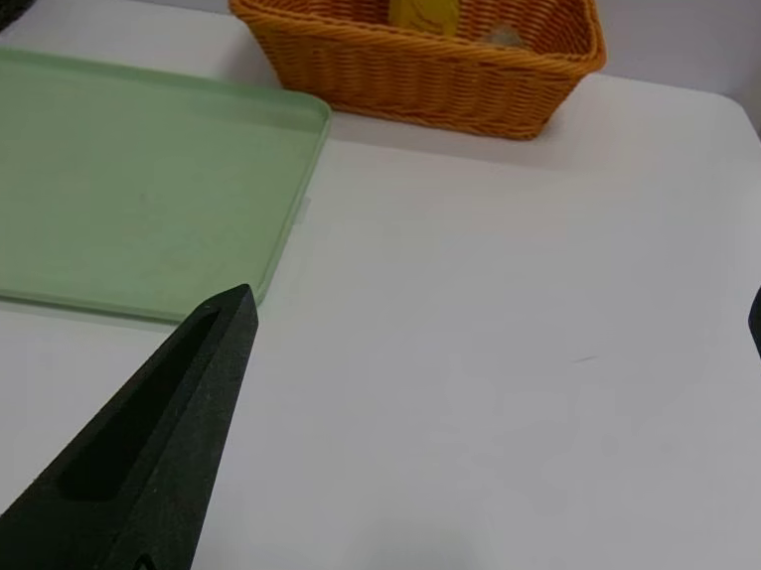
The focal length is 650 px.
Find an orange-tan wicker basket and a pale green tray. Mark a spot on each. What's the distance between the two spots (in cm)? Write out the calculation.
Orange-tan wicker basket: at (460, 83), depth ≈ 50.7 cm
Pale green tray: at (27, 176), depth ≈ 43.2 cm
Gap across the image ≈ 30.8 cm
Depth gap = 50.7 - 43.2 = 7.5 cm
Straight-line distance = √(gap across the image² + depth gap²) = √(30.8² + 7.5²) = 31.7 cm
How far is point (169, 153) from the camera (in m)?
0.471
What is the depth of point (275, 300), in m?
0.389
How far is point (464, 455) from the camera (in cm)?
33.2
